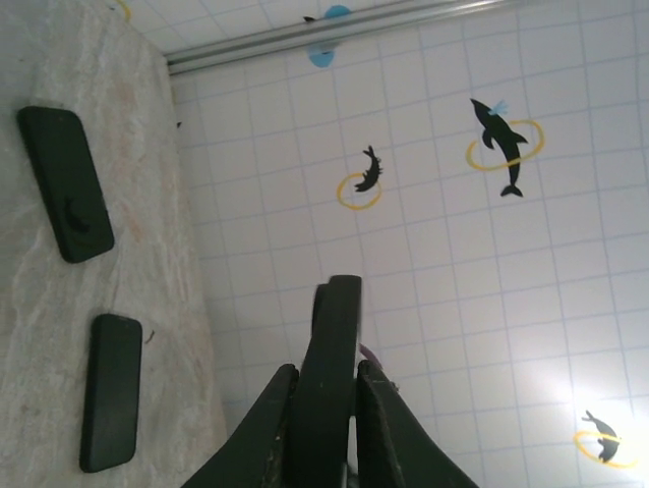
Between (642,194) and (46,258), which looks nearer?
(46,258)

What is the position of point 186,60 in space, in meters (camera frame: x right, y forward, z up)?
(-0.250, 0.720, 0.332)

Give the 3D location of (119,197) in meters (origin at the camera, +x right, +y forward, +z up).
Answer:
(-0.253, 0.489, 0.058)

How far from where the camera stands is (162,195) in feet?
1.948

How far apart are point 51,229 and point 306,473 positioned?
0.393m

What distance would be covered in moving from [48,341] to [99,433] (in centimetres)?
10.3

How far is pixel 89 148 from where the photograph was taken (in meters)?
0.425

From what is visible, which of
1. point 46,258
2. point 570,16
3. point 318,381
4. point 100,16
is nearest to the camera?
point 318,381

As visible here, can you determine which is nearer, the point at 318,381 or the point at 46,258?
the point at 318,381

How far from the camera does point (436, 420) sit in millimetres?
65

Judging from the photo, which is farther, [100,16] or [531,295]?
[531,295]

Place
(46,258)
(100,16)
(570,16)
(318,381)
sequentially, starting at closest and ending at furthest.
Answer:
(318,381) < (46,258) < (100,16) < (570,16)

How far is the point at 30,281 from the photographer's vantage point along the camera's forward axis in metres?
0.339

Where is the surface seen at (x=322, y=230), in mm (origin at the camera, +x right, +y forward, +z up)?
(-3, 737, 24)

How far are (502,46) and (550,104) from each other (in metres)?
0.132

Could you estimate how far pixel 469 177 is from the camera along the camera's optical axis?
709 millimetres

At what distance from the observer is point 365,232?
2.396ft

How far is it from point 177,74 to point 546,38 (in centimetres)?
66.1

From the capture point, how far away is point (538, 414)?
28.16 inches

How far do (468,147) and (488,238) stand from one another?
0.167 meters

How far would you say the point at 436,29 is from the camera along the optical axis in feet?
2.304

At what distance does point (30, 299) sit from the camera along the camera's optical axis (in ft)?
1.104

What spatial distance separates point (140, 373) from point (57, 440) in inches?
5.31
